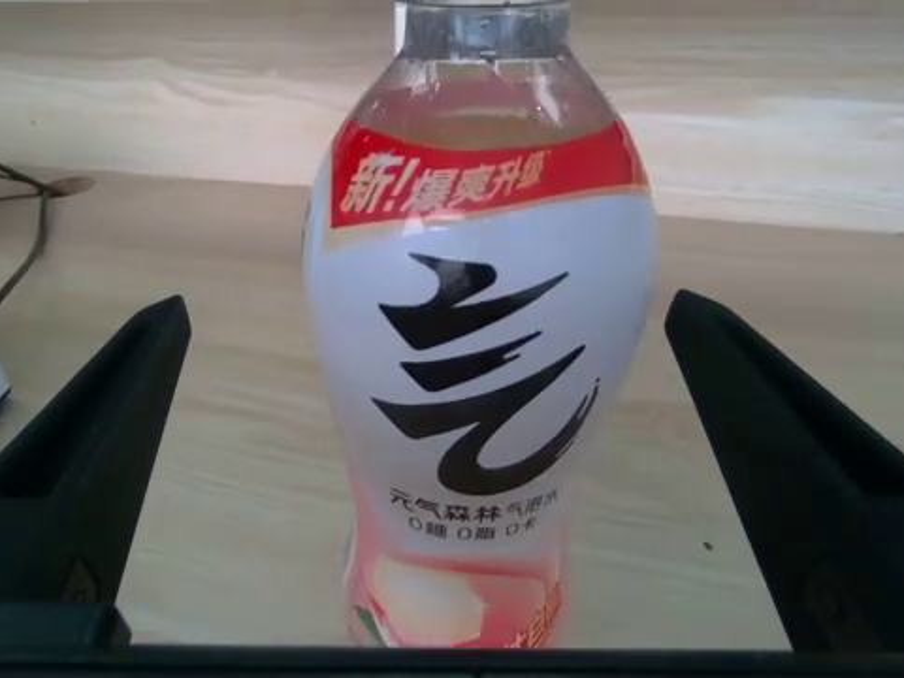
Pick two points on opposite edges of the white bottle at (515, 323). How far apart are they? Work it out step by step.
True size: about 5.4 cm
Edge pixels: (315, 323), (643, 323)
Apparent size = 643 - 315 = 328 px
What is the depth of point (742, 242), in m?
0.40
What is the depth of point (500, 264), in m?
0.09
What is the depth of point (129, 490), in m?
0.09
